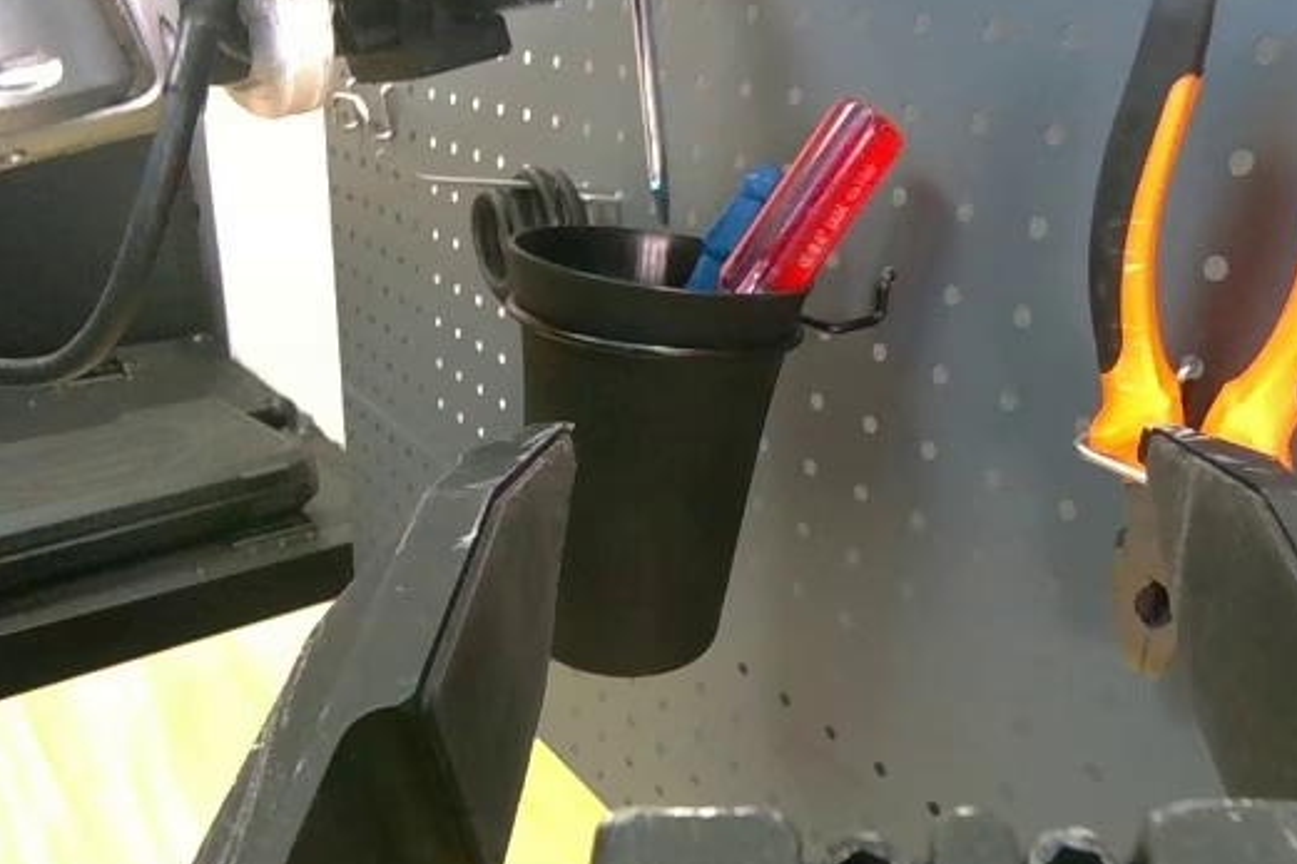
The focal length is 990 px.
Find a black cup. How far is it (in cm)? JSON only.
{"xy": [658, 372], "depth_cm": 25.0}
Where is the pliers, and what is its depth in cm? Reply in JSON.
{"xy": [1255, 414], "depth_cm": 20.8}
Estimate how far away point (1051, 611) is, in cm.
28.4
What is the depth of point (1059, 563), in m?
0.28
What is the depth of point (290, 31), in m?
0.24
